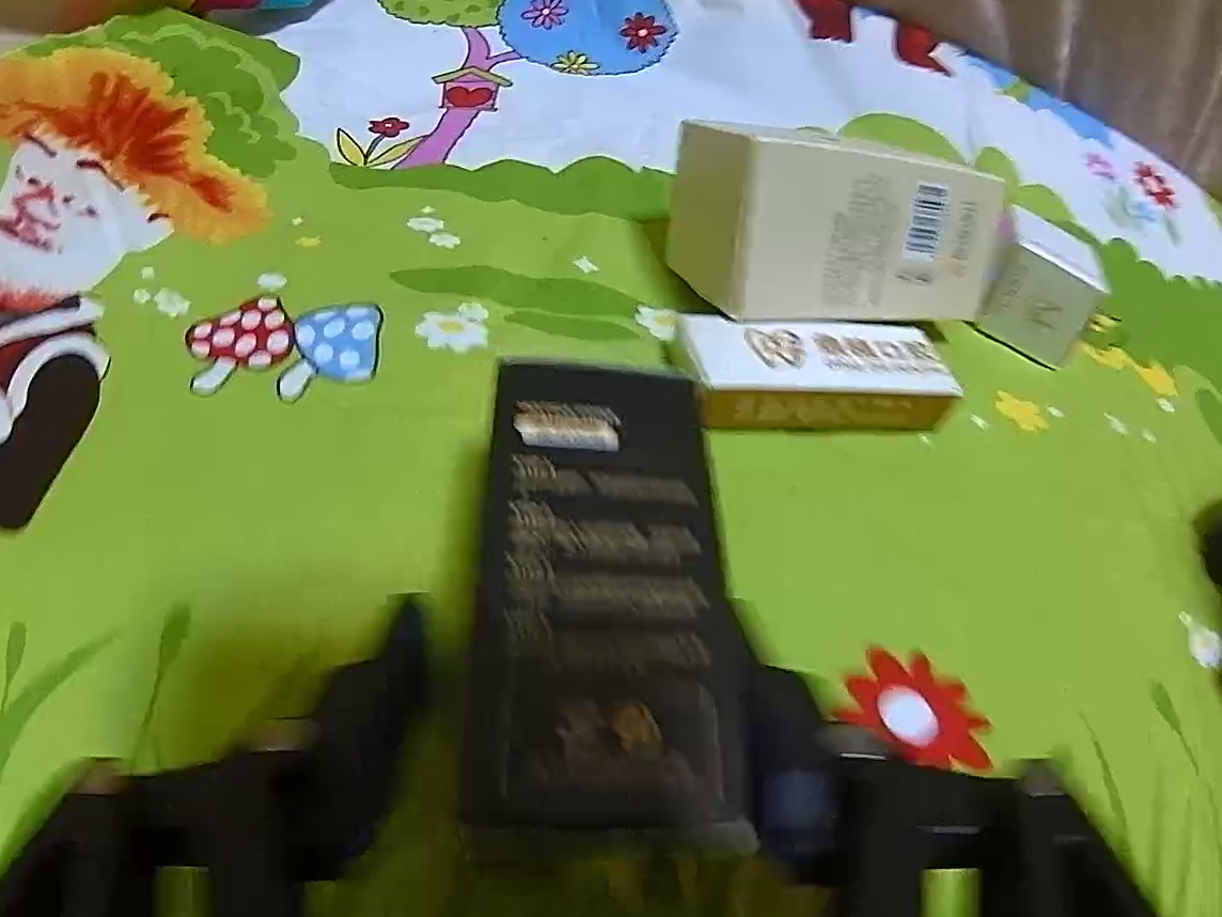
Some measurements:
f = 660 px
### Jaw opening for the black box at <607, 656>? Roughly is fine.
0.04 m

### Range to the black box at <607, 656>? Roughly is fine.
0.08 m

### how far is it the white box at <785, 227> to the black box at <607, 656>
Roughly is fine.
0.12 m

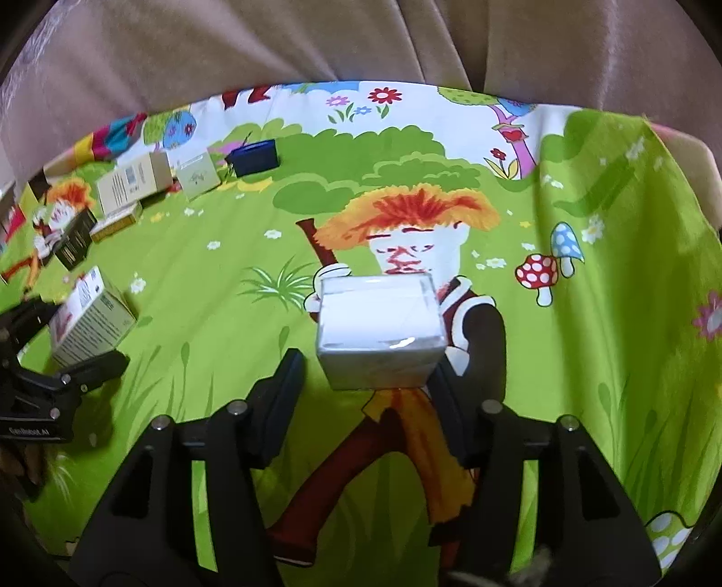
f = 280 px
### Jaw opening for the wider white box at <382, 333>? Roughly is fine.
0.04 m

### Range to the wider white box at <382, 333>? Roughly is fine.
0.09 m

